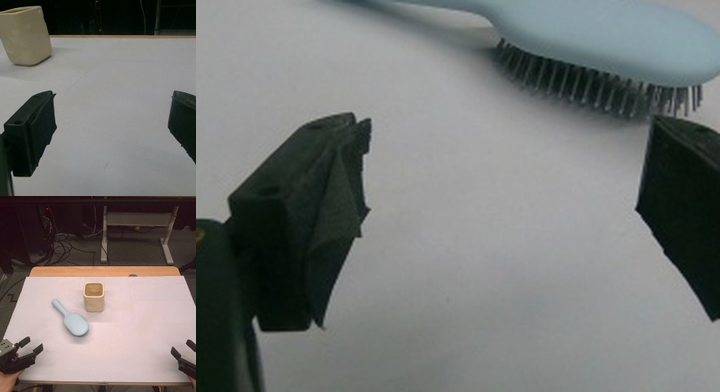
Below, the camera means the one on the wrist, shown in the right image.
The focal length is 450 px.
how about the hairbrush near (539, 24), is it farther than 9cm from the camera yep
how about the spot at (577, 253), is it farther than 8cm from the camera yep
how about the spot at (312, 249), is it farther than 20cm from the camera nope
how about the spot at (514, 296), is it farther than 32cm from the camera nope
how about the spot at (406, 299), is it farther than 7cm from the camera yep
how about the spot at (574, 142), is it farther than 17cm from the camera yep
